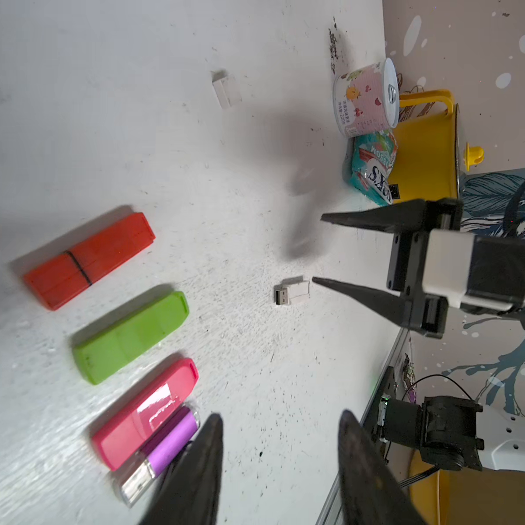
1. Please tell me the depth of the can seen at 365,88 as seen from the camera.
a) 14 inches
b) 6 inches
a) 14 inches
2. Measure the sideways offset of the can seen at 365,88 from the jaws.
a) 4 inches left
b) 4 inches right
b) 4 inches right
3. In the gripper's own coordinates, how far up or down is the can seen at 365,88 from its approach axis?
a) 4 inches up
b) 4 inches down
a) 4 inches up
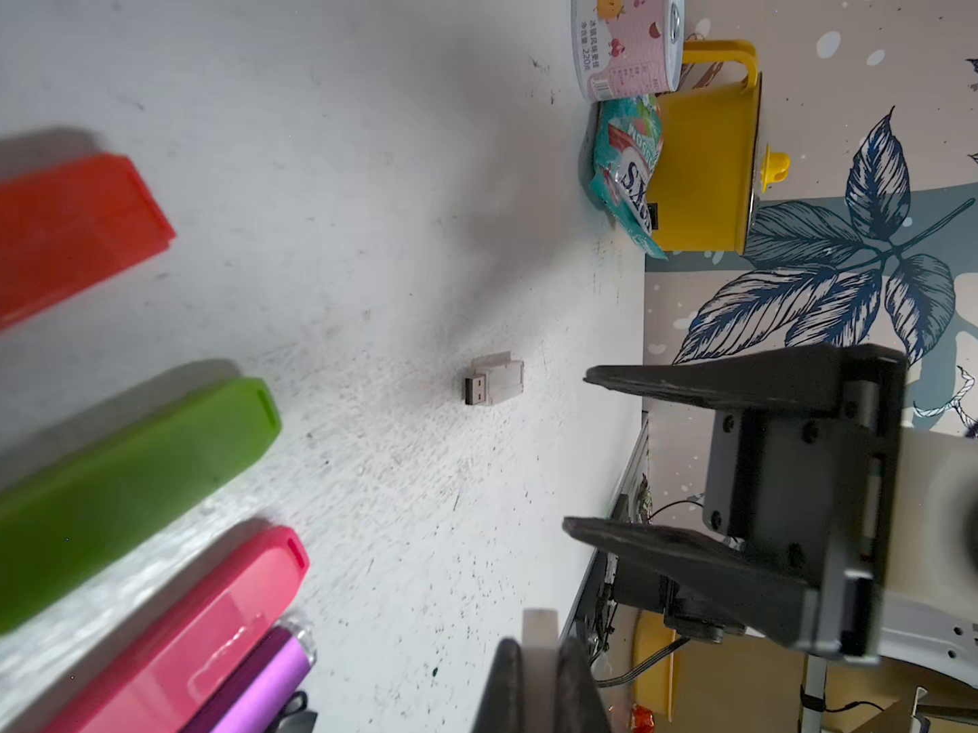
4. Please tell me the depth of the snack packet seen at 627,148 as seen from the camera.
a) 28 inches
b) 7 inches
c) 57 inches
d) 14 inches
d) 14 inches
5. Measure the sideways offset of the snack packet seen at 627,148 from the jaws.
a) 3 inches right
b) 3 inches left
a) 3 inches right
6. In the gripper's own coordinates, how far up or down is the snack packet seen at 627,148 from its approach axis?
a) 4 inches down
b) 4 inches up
b) 4 inches up
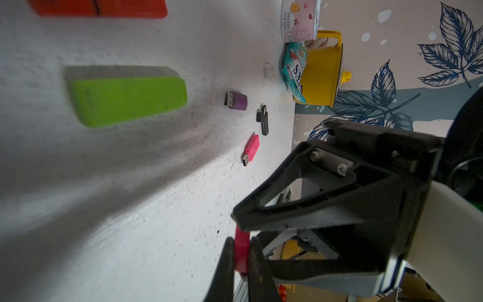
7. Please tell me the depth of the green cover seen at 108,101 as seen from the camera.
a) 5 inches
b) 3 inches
b) 3 inches
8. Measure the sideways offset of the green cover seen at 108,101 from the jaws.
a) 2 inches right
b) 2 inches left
b) 2 inches left
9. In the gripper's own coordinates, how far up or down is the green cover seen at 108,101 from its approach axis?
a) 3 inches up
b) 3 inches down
a) 3 inches up
